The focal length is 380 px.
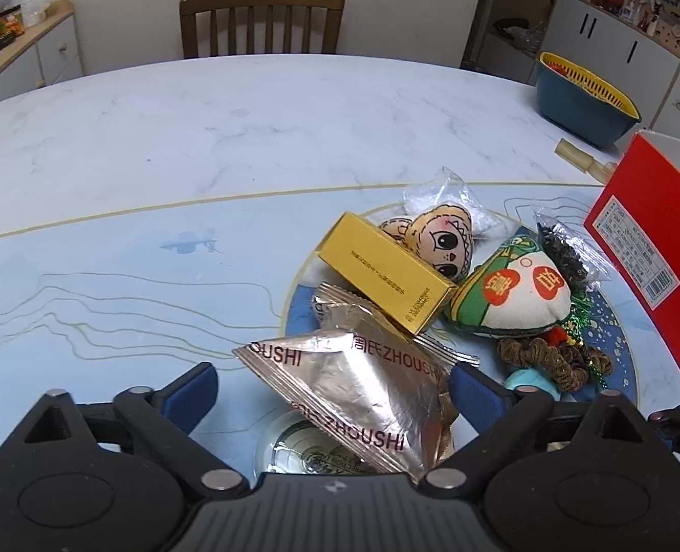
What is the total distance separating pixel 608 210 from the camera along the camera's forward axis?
0.277 metres

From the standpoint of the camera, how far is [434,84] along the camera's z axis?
0.460 meters

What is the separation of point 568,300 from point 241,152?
26.5 centimetres

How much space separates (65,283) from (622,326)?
40.0 cm

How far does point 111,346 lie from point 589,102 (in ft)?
1.835

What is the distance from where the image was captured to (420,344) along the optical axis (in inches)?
7.59

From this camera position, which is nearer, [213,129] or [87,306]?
[87,306]

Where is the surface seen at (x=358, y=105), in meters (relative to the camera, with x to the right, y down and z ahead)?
(0.021, -0.182, 0.382)

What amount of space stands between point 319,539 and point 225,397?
0.461ft

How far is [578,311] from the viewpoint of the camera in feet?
0.774

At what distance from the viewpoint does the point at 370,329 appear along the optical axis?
0.156 m

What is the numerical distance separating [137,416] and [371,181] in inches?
10.02

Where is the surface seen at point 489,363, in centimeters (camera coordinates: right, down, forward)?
(8.7, 5.1, 20.6)

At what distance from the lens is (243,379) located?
0.182 meters

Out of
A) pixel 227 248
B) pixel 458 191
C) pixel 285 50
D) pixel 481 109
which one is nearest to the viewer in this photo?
pixel 227 248

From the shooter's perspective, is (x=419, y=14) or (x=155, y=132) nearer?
(x=155, y=132)

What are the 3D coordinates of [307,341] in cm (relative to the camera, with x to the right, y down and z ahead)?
(-1.2, 2.5, 14.2)

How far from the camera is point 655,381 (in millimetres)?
209

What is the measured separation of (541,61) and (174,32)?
975 mm

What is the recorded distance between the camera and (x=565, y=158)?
38.9 centimetres

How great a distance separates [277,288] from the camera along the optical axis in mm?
221

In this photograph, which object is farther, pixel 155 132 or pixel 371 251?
pixel 155 132

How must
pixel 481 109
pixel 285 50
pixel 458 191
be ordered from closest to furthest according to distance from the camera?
pixel 458 191 < pixel 481 109 < pixel 285 50
